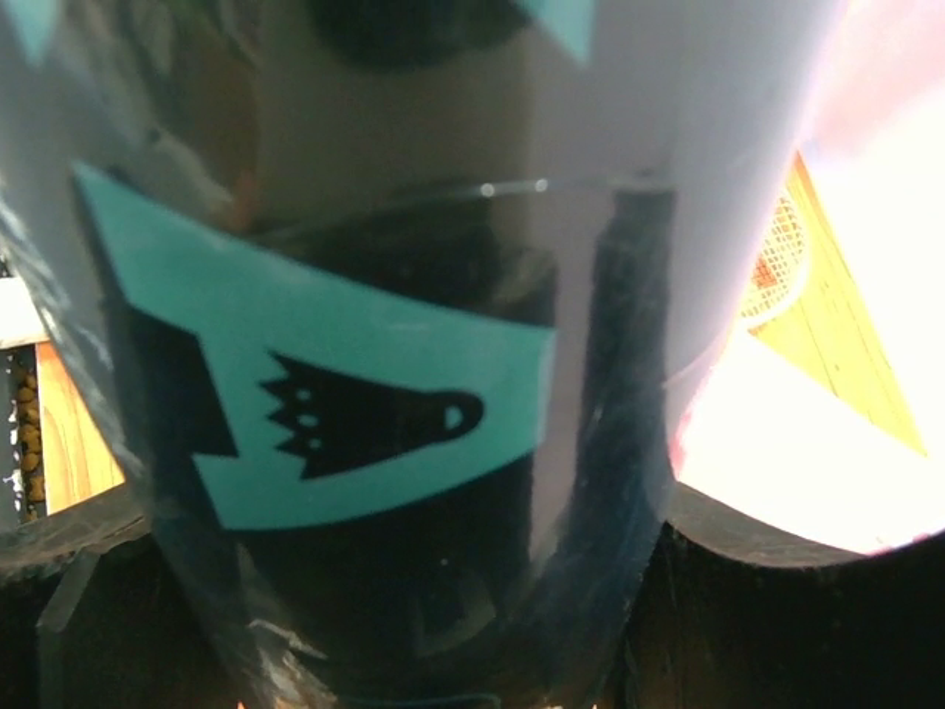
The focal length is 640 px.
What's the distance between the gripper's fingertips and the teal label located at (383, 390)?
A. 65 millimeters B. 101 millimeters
B
